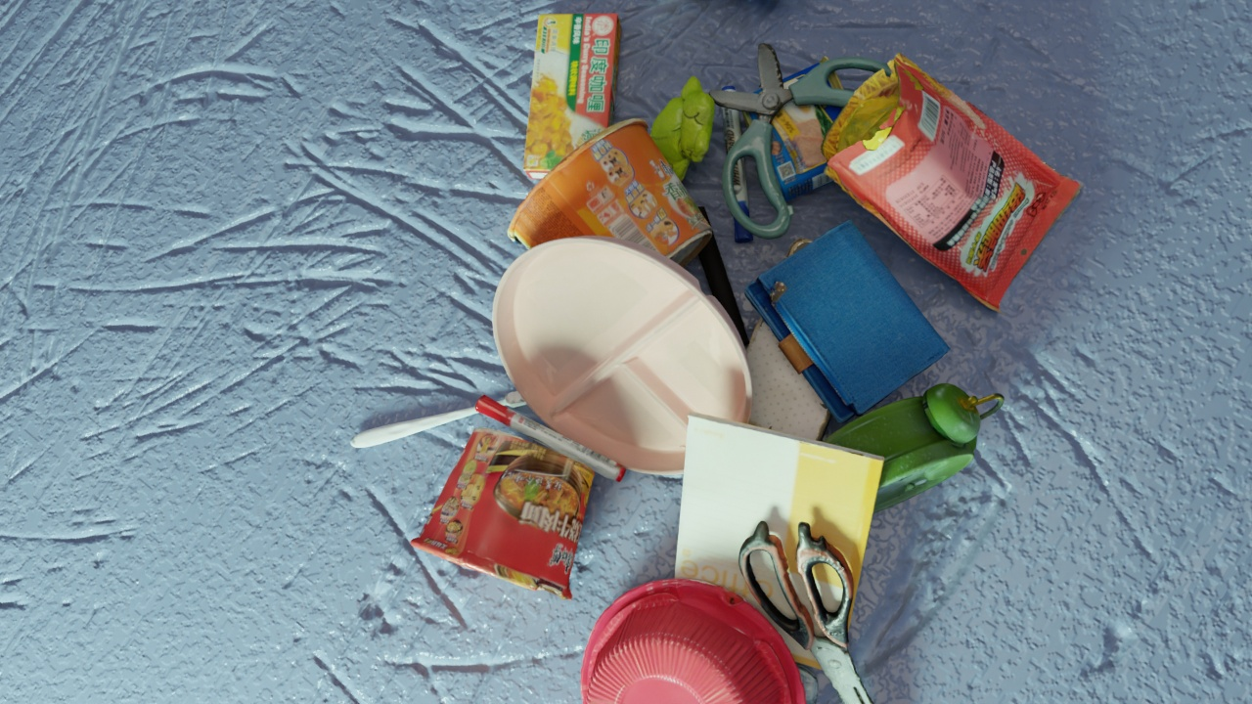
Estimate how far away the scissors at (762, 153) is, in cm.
74.1
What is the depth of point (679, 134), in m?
0.771
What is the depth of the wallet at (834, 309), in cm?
69.9
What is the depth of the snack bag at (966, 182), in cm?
71.0
